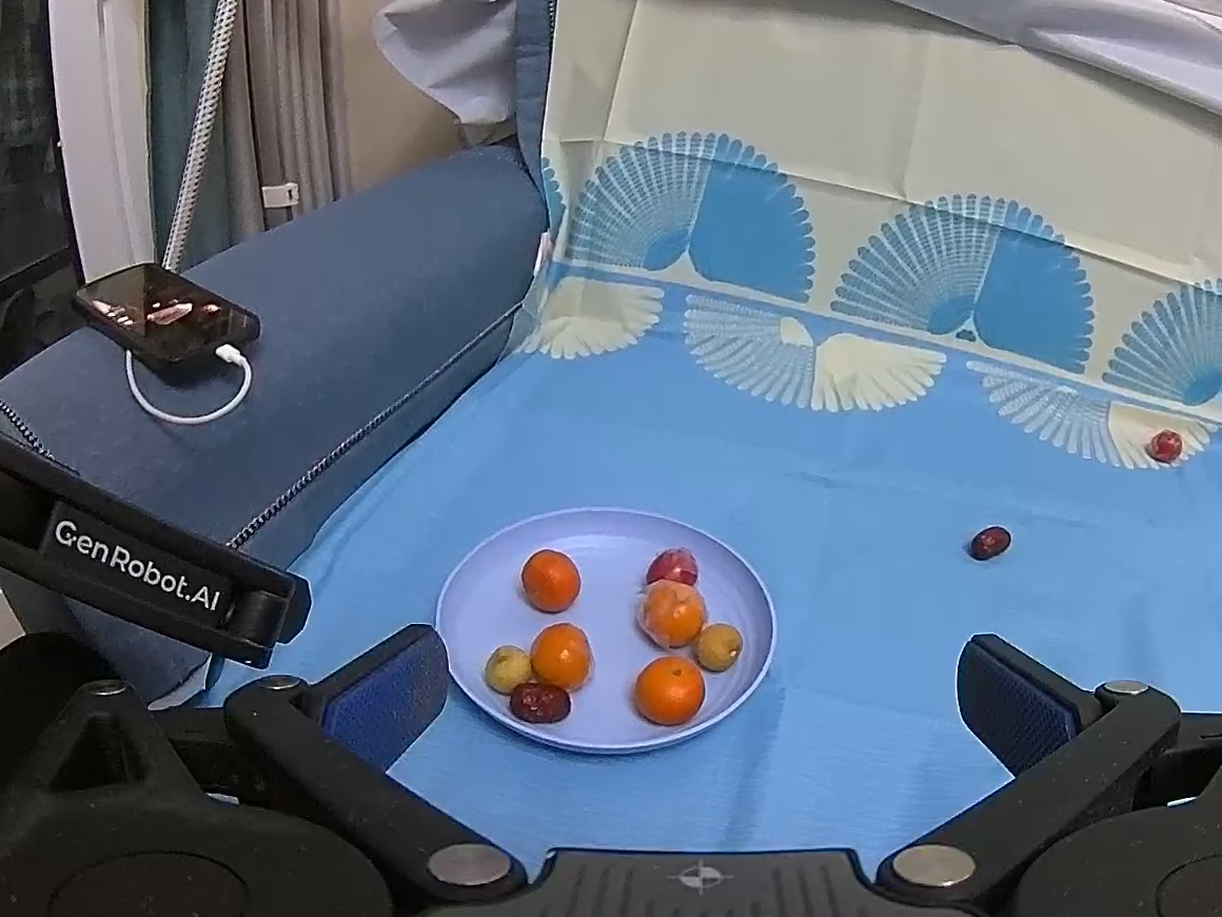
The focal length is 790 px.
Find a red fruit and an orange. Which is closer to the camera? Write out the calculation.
Red fruit: at (671, 565), depth ≈ 48.9 cm
Orange: at (671, 684), depth ≈ 40.2 cm
Compare the depths: 40.2 < 48.9
Closer: orange
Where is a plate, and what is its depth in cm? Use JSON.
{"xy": [485, 612], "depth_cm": 46.1}
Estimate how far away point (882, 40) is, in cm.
69.3
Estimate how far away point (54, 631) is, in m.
0.342
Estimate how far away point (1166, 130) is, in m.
0.649
